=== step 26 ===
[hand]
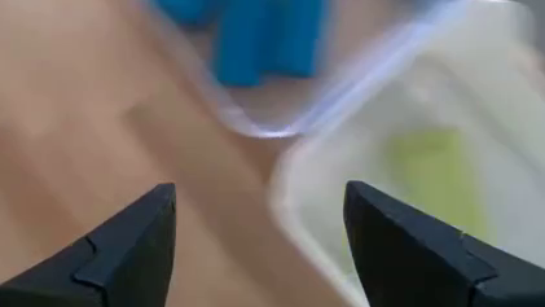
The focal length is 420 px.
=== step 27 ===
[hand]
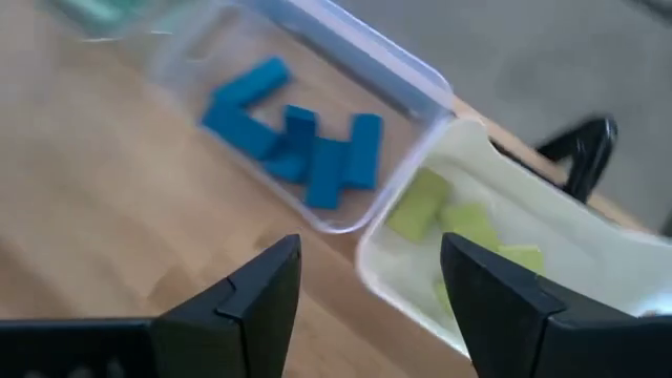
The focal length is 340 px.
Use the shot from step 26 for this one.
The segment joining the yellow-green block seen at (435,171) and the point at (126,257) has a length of 24.0 cm.
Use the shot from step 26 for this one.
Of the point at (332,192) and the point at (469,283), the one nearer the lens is the point at (469,283).
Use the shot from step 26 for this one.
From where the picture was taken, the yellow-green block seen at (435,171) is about 27.2 cm away.
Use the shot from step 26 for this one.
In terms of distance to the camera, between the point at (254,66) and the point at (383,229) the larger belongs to the point at (254,66).
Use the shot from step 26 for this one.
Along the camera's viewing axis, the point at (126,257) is 6.7 cm out.
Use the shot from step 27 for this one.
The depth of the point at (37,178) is 31.6 cm.
